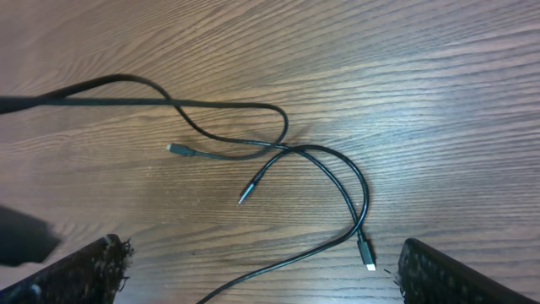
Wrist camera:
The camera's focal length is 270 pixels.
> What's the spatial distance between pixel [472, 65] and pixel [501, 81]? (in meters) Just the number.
0.026
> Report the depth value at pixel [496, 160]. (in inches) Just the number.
9.0
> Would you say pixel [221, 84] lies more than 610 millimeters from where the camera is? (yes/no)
no
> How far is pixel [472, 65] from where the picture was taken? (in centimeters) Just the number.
23.9
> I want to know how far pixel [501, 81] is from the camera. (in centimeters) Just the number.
23.0
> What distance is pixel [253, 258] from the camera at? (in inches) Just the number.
12.4
